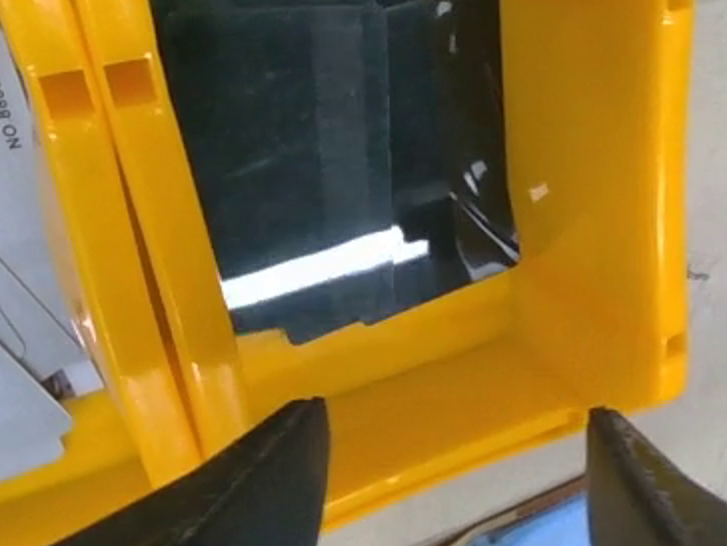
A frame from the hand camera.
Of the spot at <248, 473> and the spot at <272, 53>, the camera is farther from the spot at <272, 53>.
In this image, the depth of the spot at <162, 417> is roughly 0.171 metres.
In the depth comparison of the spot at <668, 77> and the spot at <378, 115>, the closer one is the spot at <668, 77>.
